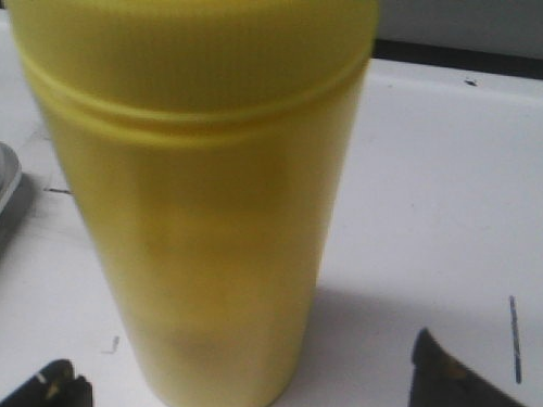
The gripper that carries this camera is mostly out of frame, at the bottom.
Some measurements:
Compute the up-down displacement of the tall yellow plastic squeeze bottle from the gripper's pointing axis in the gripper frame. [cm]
up 6.2 centimetres
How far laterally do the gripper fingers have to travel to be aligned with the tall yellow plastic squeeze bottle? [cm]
left 0.8 centimetres
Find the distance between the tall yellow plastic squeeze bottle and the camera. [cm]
7.8 centimetres
